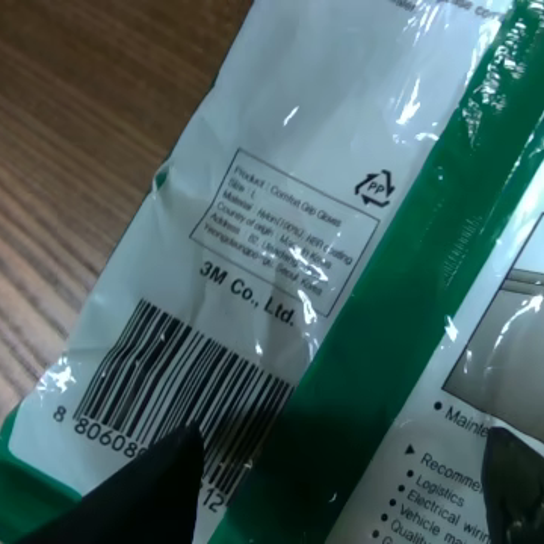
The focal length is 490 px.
With respect to the gripper tips, the lateral displacement of the barcode located at (171, 383) is 3.6 centimeters to the left.
The along-axis distance from the fingertips to the barcode located at (171, 383) works out to 1.1 centimeters.
